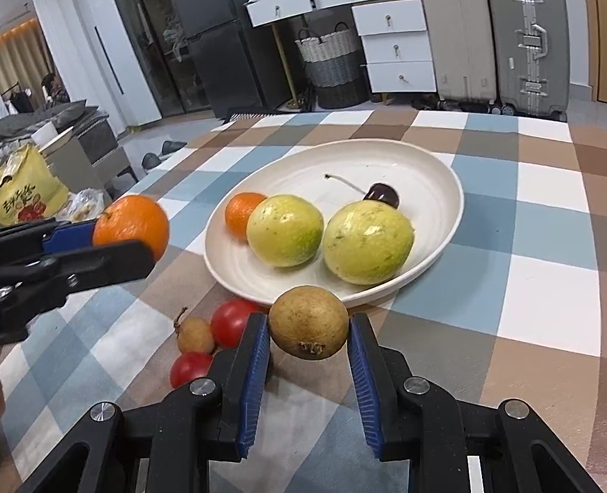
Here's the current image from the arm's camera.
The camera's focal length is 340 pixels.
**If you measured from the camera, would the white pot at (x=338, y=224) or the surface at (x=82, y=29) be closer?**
not in frame

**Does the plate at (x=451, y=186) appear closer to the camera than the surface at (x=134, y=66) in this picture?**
yes

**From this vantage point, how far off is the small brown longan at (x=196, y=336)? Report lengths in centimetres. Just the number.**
18.8

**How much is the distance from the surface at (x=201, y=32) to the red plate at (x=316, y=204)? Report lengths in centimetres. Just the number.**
not in the image

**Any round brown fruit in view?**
yes

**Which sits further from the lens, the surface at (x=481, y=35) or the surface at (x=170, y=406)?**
surface at (x=481, y=35)

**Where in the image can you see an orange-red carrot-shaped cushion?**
can't see any orange-red carrot-shaped cushion

